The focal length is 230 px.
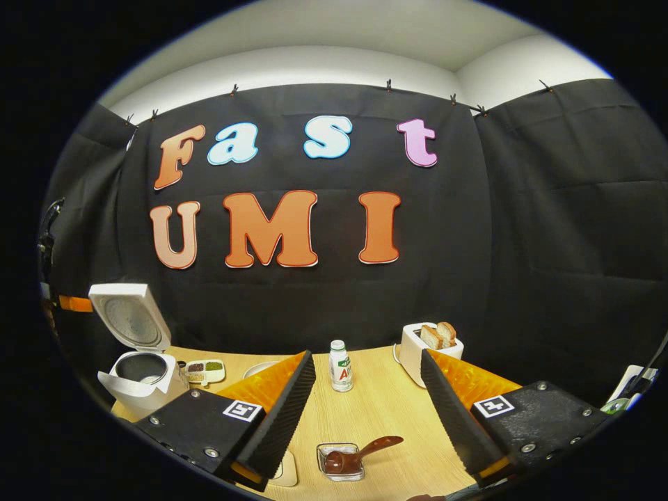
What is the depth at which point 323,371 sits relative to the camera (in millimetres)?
617

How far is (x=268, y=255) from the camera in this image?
812mm

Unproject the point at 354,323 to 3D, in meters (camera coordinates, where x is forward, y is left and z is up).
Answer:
(0.856, -0.076, -0.334)

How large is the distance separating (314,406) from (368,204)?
2.571 feet

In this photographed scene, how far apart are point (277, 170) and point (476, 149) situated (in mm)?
1034

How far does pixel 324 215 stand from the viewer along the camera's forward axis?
829 mm

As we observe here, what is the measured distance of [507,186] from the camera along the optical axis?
0.845 meters

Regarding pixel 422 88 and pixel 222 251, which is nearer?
pixel 222 251

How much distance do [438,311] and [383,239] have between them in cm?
45.2

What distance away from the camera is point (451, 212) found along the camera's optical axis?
0.904m

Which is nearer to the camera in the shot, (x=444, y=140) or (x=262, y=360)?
(x=262, y=360)

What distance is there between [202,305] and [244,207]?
1.628 feet

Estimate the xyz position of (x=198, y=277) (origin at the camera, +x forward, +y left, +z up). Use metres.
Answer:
(0.809, 0.570, -0.120)

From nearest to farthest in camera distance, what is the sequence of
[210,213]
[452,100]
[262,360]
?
[262,360]
[210,213]
[452,100]

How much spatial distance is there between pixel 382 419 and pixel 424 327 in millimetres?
318

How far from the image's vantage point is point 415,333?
0.601 m

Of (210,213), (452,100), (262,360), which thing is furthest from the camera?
(452,100)

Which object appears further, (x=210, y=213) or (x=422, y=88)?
(x=422, y=88)

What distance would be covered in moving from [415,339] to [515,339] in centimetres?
65.0

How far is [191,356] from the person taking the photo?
641mm

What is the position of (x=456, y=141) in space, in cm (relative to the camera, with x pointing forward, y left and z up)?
(91.4, -61.5, 65.8)

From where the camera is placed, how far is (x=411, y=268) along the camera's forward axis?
2.880 feet

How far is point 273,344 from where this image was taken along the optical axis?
831 millimetres
